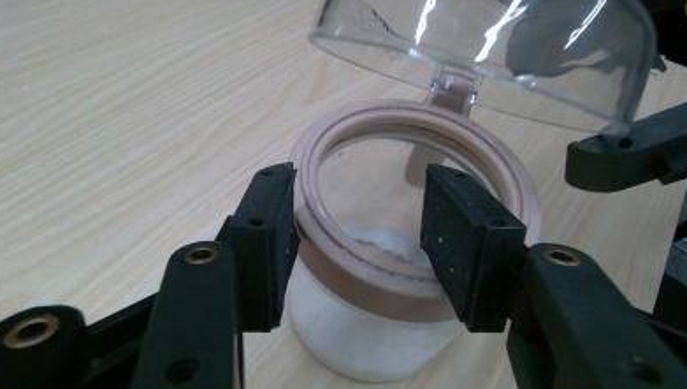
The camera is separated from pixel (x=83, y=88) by 26.9 cm.
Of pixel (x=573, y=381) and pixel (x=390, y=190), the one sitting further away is pixel (x=390, y=190).
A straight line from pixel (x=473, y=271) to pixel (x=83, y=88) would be 30.2 cm long.
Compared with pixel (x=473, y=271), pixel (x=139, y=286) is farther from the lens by 10.7 cm.
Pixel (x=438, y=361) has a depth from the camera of 17.7 cm.
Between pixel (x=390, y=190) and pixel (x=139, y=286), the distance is 14.8 cm.
